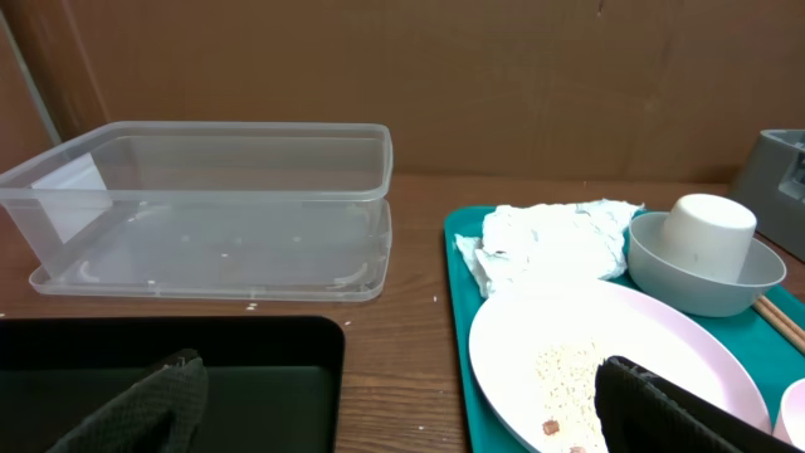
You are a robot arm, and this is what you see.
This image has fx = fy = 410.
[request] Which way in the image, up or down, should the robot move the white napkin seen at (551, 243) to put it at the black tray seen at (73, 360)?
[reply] down
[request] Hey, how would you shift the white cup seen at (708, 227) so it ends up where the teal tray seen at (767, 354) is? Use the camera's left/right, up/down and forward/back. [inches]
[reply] right 1.5, down 3.9, back 0.4
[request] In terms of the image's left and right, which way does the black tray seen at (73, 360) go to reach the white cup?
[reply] right
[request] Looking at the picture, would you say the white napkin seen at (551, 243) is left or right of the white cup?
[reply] left
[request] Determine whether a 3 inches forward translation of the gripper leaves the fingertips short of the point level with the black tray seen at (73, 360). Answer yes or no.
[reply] Yes
